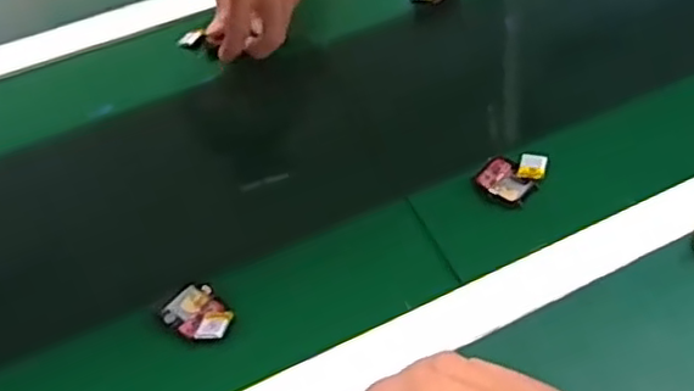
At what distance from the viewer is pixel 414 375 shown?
1.261ft

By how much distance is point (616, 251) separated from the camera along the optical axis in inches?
19.96

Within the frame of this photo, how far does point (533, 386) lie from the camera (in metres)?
0.39

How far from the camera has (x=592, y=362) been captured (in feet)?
1.52

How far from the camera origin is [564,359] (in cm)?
46.9

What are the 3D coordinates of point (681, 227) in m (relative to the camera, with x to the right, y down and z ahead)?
(0.241, 0.023, 0.499)

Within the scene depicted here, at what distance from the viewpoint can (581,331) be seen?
478 millimetres

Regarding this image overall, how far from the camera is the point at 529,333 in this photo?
1.594 feet

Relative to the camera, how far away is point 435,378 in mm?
382

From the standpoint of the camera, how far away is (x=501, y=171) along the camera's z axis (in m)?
0.57
